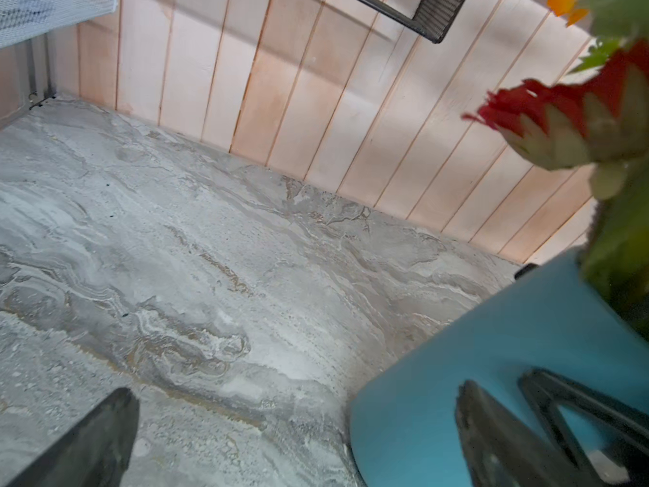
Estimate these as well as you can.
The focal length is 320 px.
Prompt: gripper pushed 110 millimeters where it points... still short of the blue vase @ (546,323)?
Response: No

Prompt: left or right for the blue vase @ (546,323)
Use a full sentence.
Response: Compared with the jaws, the blue vase @ (546,323) is off to the right.

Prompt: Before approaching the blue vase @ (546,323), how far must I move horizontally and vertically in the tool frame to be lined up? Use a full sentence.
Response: To line the gripper up with the blue vase @ (546,323) in its own frame, it should move 126 millimeters to the right and 29 millimeters down.

